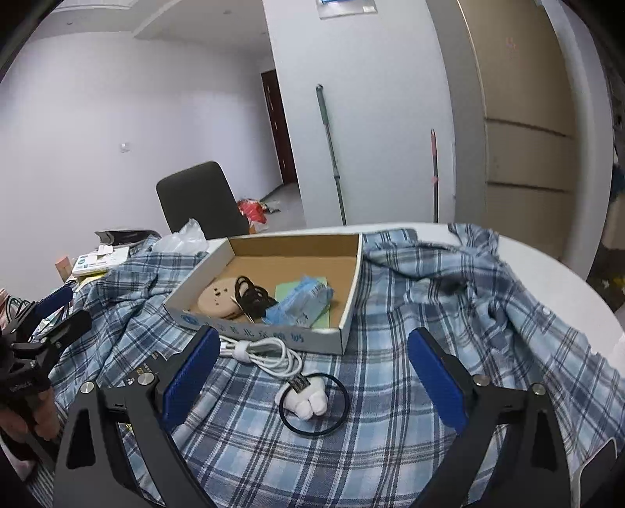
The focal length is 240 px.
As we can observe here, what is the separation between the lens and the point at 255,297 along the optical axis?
28.0 cm

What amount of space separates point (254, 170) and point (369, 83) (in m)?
2.546

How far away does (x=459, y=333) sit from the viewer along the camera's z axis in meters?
0.205

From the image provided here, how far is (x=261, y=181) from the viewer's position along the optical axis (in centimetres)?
347.2

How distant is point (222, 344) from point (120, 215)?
1.781m

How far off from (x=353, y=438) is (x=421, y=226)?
1.314 ft

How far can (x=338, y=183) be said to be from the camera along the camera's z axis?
4.384ft

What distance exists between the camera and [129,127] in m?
1.278

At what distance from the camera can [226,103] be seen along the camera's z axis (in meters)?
2.474

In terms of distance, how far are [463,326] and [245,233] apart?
1.259m

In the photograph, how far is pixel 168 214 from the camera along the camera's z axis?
101.1 cm

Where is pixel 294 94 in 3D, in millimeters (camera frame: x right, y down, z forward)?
(-97, -953, 1133)

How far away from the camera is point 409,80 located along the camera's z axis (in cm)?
92.7

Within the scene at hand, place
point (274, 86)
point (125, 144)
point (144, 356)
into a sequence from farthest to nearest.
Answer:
point (274, 86) > point (125, 144) > point (144, 356)

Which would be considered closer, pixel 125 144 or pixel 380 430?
pixel 380 430

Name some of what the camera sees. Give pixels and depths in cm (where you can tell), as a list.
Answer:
- blue packet [301,301]: 24.9 cm
- shallow cardboard box [274,336]: 23.1 cm
- blue plaid shirt [449,321]: 22.4 cm
- black ring [347,405]

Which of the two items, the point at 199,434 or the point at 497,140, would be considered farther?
the point at 497,140

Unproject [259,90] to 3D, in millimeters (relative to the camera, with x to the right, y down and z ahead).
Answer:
(-862, -2849, 3196)
